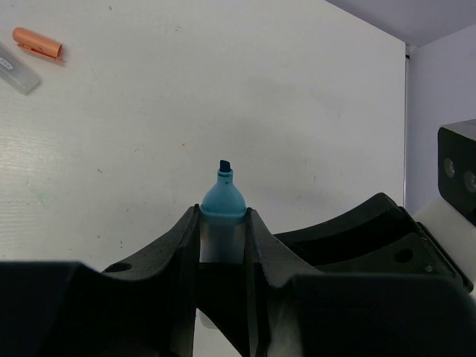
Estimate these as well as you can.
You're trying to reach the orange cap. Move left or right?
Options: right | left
left
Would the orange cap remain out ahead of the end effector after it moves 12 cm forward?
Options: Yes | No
Yes
